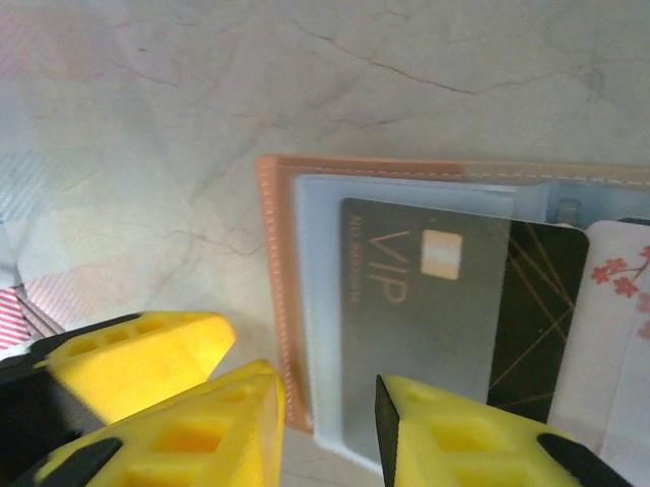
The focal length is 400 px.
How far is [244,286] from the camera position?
17.7cm

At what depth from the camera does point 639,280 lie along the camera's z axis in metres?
0.072

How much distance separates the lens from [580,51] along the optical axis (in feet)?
0.255

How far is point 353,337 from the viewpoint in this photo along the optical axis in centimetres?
12.8

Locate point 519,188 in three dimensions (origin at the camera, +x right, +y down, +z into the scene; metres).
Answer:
(0.040, -0.011, 0.079)

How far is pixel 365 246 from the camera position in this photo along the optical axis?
113 millimetres

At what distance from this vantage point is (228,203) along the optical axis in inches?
6.57

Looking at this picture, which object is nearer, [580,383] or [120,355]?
[580,383]

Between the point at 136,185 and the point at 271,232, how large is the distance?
4.20 inches

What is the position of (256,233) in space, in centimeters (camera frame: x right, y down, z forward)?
(-2.6, -0.4, 16.0)

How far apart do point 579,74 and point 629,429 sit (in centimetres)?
7.3

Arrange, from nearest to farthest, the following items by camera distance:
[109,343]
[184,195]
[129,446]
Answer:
[129,446] < [109,343] < [184,195]

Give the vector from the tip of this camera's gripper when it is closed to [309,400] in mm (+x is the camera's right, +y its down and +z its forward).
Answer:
(-6, 29, 72)

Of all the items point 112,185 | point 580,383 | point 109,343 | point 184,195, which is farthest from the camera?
point 112,185

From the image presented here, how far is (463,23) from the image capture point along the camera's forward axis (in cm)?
9.0

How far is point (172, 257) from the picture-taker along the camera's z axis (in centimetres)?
21.3

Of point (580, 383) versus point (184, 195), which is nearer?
point (580, 383)

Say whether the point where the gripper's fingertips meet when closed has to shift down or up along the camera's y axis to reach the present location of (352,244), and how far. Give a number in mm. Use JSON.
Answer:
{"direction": "up", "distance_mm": 35}

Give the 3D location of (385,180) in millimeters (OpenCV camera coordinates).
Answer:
(17, -17, 104)

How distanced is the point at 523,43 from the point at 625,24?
0.056ft

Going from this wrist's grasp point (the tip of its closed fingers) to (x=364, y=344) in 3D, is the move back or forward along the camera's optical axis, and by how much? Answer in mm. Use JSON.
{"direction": "forward", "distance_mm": 33}

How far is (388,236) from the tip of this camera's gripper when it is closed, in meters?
0.043

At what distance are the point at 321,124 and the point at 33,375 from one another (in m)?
0.125

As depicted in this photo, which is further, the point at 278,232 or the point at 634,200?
the point at 278,232

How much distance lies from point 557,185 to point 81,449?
101mm

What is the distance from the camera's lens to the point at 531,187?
80mm

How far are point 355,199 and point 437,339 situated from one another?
4.3 cm
